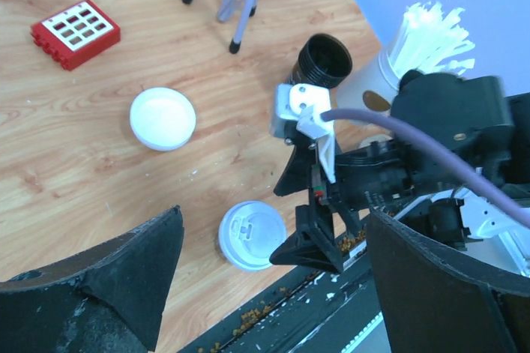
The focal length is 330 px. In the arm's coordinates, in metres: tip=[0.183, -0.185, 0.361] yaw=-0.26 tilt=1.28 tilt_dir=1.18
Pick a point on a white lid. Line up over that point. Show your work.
White lid: pixel (162, 109)
Going straight down, the gripper lands at: (175, 271)
Gap right in the picture: about -0.049 m
Gap up in the picture: about 0.231 m
Picture right, in the arm's axes = (cos(yaw), sin(yaw)) = (cos(-0.26), sin(-0.26)) = (0.966, -0.257)
Picture up, in the arm's axes = (-sin(yaw), cos(yaw)) = (0.257, 0.966)
Move = gap right * picture right + gap up * picture up = -0.049 * (0.966, -0.257) + 0.231 * (0.257, 0.966) = (0.012, 0.236) m
Target = tip + move = (0.183, -0.185) + (0.012, 0.236) = (0.195, 0.051) m
Distance to move = sqrt(0.012^2 + 0.236^2) = 0.236 m
Already lined up (within 0.02 m)? 0.236 >= 0.02, so no
